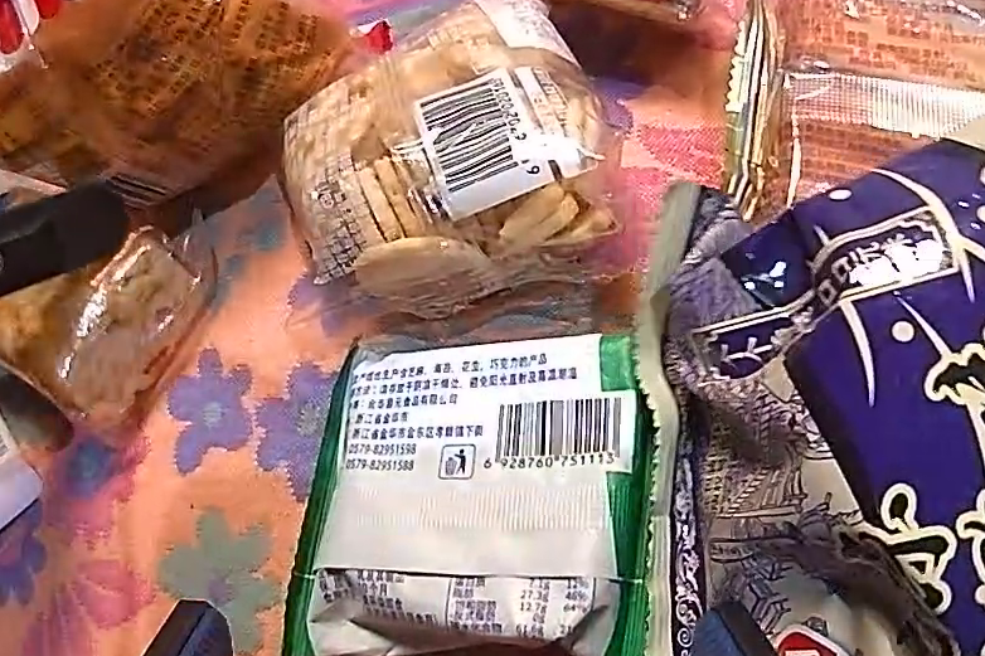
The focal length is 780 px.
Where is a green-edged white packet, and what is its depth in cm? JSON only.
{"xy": [483, 480], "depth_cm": 13.3}
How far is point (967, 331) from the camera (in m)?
0.080
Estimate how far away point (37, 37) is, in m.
0.140
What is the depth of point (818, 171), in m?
0.125
